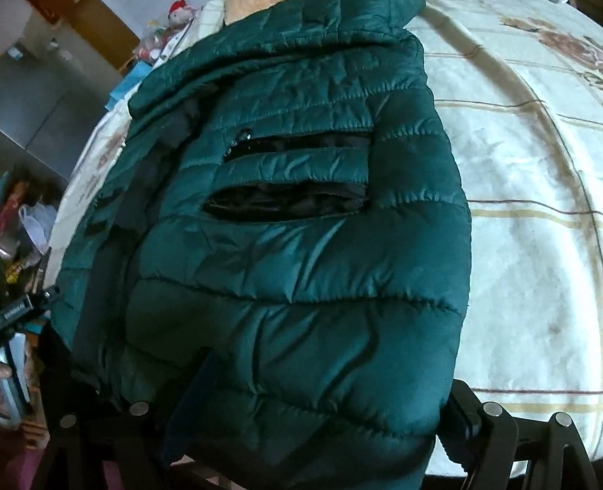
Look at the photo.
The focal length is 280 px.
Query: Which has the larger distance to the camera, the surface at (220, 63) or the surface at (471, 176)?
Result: Probably the surface at (220, 63).
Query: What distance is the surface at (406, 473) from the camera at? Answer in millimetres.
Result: 63 mm, roughly.
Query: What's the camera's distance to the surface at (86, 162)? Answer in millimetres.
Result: 629 mm, roughly.
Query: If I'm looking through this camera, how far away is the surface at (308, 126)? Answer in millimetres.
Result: Estimated at 166 mm.
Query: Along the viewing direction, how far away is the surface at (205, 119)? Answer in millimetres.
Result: That's 246 mm.
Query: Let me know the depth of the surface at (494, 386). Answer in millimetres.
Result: That's 87 mm.
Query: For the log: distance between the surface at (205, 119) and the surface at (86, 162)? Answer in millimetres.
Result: Approximately 688 mm.
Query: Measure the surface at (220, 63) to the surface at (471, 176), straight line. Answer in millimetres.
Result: 282 mm or so.
